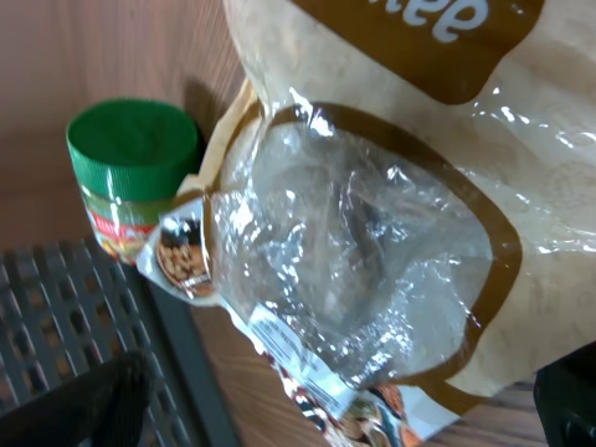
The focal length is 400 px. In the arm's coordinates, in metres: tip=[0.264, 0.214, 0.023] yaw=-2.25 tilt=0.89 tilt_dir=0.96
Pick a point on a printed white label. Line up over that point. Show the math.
Printed white label: at (297, 359)
Where the gripper would land: (410, 328)
Offset right in the picture ≈ -0.042 m
Offset up in the picture ≈ -0.039 m
Picture right, in the arm's axes = (cos(yaw), sin(yaw)) = (cos(-2.25), sin(-2.25)) = (-0.628, -0.778)
Picture up, in the arm's axes = (-sin(yaw), cos(yaw)) = (0.778, -0.628)
Move = offset right * picture right + offset up * picture up = -0.042 * (-0.628, -0.778) + (-0.039) * (0.778, -0.628) = (-0.004, 0.057) m
Target = tip + move = (0.264, 0.214) + (-0.004, 0.057) = (0.260, 0.271) m
Distance to move = sqrt((-0.004)^2 + 0.057^2) = 0.057 m
Lined up before moving (within 0.02 m)? 0.057 >= 0.02, so no
